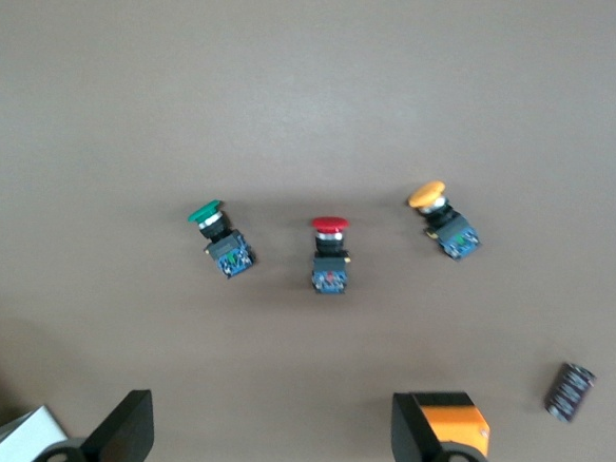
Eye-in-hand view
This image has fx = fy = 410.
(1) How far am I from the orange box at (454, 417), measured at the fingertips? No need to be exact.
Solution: around 356mm
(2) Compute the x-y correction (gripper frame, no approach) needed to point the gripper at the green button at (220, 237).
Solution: left by 73mm, then up by 46mm
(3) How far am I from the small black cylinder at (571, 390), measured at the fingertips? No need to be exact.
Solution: around 446mm
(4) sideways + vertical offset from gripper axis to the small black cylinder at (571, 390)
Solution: right by 320mm, then down by 130mm
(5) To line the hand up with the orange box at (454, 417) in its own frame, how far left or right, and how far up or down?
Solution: right by 180mm, then down by 152mm
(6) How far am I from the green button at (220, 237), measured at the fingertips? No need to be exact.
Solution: around 288mm
